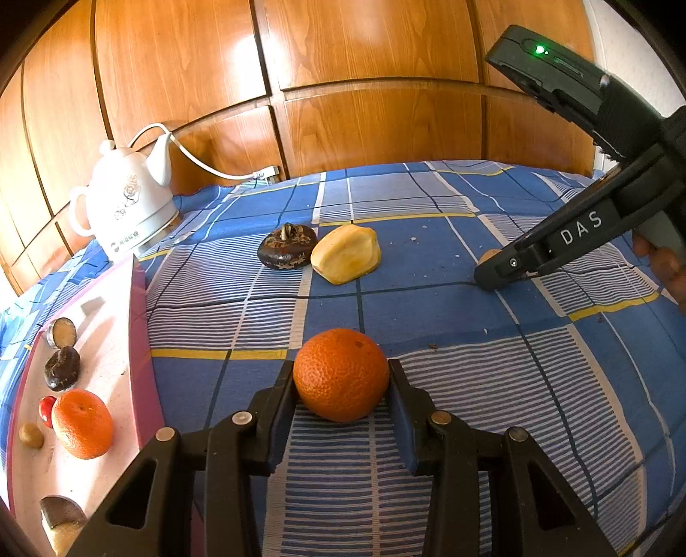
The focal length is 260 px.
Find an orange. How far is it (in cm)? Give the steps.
Pixel: (339, 368)
Edges: (298, 393), (384, 356)
Apparent size = √((384 - 298)² + (393 - 356)²) = 94 px
Actual size ≈ 3.6 cm
Depth = focal length · actual size / apparent size = 260 · 3.6 / 94 = 10.0 cm
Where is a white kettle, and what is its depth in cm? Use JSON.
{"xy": [129, 204], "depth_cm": 25.7}
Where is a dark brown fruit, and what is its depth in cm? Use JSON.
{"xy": [287, 248], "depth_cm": 19.1}
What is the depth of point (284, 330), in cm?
15.3
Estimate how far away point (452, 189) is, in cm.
29.6
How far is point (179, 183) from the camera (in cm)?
42.6
